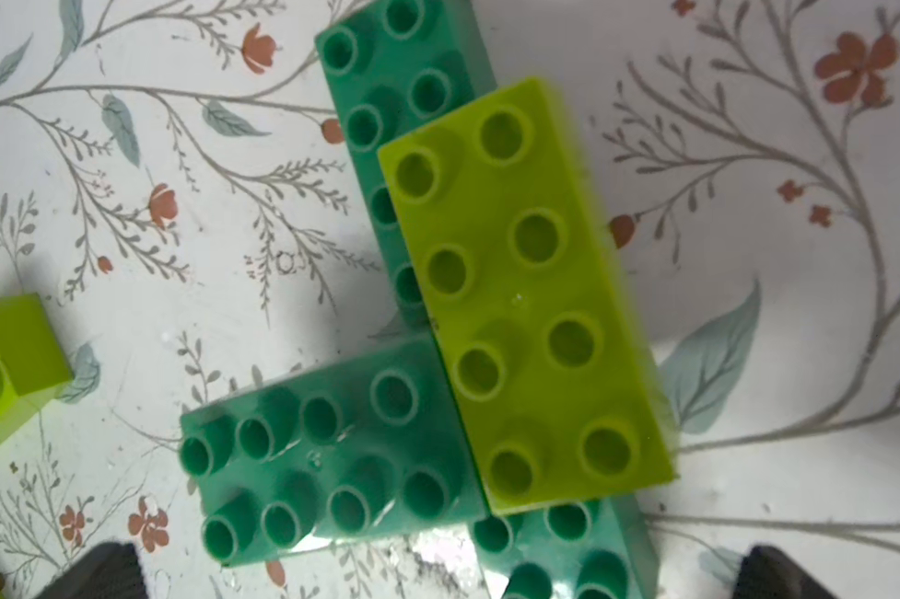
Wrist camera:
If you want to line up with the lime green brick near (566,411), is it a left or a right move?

right

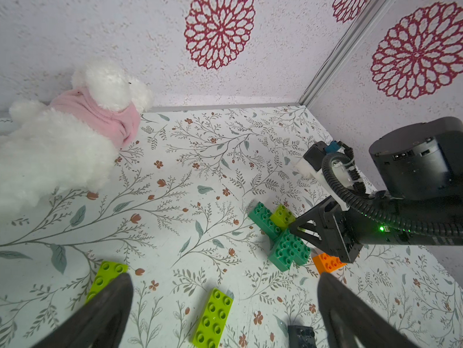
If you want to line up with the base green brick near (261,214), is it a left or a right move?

right

